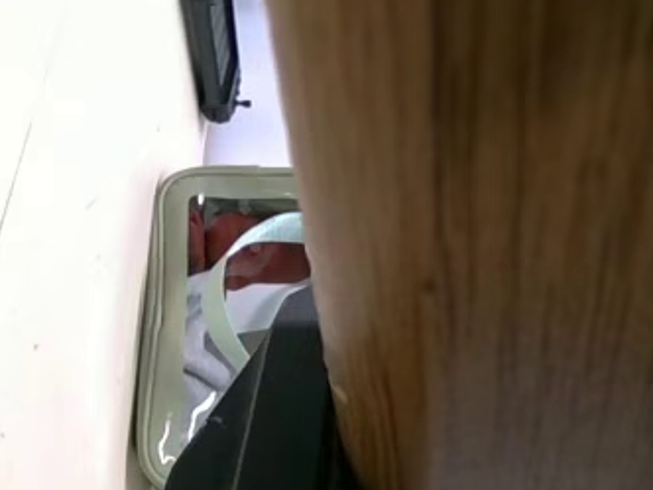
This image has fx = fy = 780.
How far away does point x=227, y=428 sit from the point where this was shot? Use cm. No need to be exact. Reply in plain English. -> The distance between the lens and point x=227, y=428 is 7cm.
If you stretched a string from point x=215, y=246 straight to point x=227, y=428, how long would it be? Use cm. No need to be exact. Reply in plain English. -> Point x=215, y=246 and point x=227, y=428 are 48cm apart.
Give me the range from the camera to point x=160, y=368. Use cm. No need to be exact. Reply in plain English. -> From the lens, point x=160, y=368 is about 49cm away.
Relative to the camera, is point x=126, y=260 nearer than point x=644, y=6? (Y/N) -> N
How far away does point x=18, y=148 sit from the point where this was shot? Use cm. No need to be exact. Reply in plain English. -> Point x=18, y=148 appears at a camera distance of 31cm.
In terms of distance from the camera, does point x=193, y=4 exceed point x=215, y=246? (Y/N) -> Y
